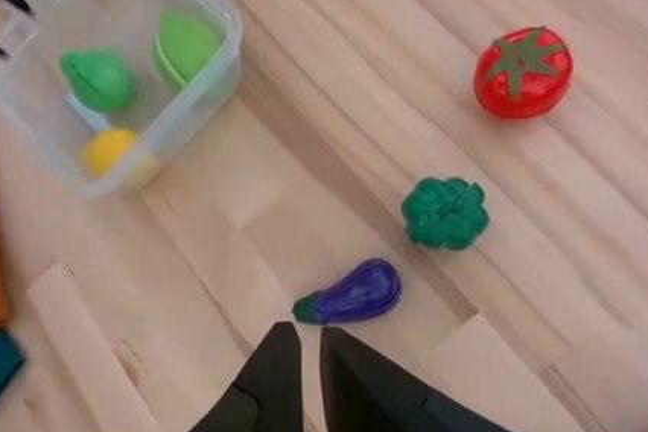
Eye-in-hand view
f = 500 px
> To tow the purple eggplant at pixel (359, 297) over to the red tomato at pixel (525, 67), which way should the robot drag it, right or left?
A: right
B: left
A
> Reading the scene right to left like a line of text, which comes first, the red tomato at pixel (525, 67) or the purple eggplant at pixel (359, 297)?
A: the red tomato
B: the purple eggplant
A
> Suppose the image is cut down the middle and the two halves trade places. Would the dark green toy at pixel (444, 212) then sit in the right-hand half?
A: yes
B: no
B
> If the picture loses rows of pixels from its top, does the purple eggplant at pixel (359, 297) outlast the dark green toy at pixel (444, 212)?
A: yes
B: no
A
